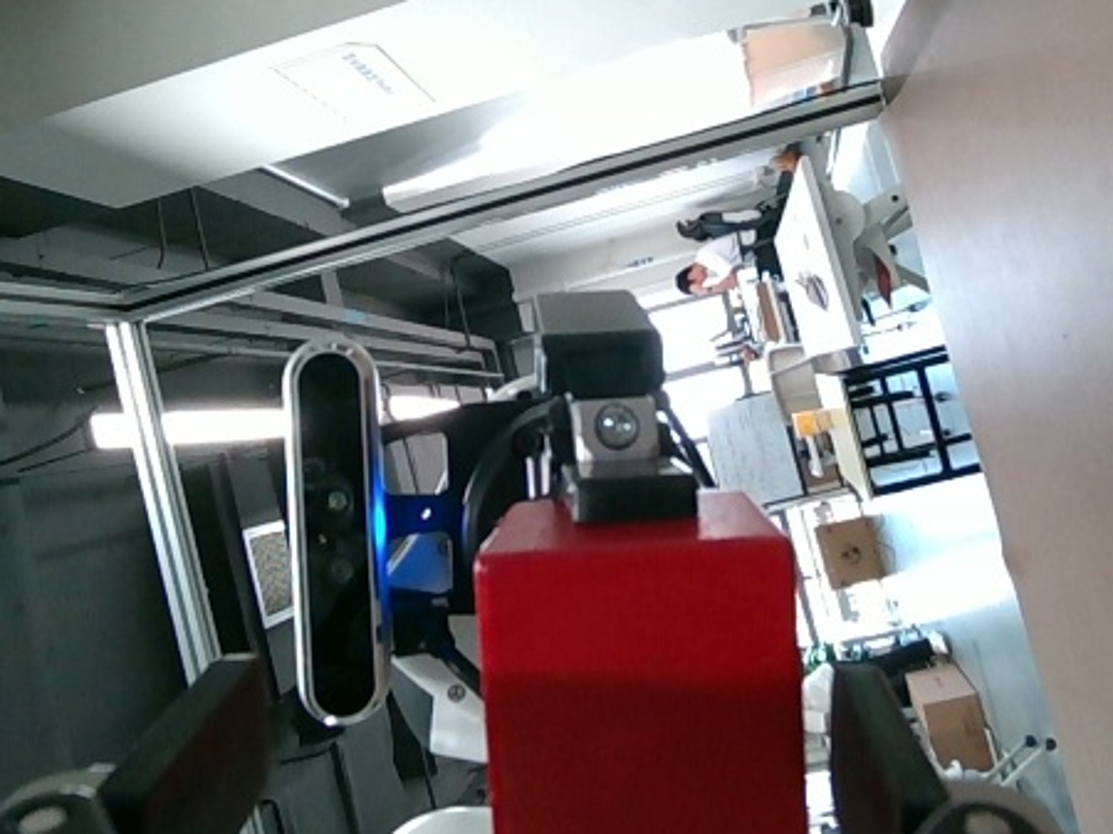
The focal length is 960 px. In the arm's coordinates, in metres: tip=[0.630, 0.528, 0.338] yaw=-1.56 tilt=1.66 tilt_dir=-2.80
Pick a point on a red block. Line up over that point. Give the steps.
Red block: pixel (639, 642)
Where the gripper would land: right of the image
Gap right in the image ≈ -0.034 m
Gap up in the image ≈ 0.030 m
Image right, in the arm's axes = (cos(yaw), sin(yaw)) = (cos(-1.56), sin(-1.56)) = (0.011, -1.000)
Image up, in the arm's axes = (-sin(yaw), cos(yaw)) = (1.000, 0.011)
Move = gap right * image right + gap up * image up = -0.034 * (0.011, -1.000) + 0.030 * (1.000, 0.011) = (0.030, 0.034) m
Target = tip + move = (0.630, 0.528) + (0.030, 0.034) = (0.660, 0.562) m
Length of the move = sqrt(0.030^2 + 0.034^2) = 0.045 m
Lined up before moving (within 0.02 m)? 0.045 >= 0.02, so no
